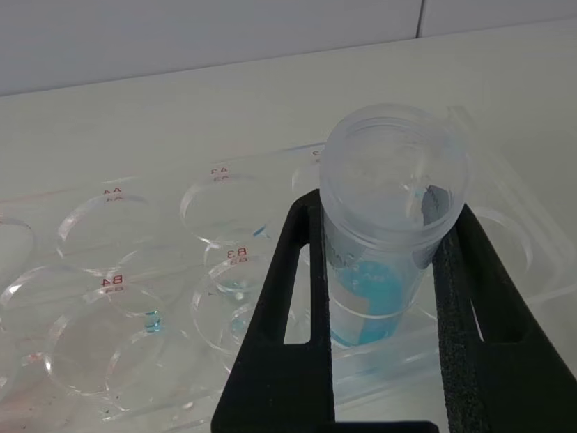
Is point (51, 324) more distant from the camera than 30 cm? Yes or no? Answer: no
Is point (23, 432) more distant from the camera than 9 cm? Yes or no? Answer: yes
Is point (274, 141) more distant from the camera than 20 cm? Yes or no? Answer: yes
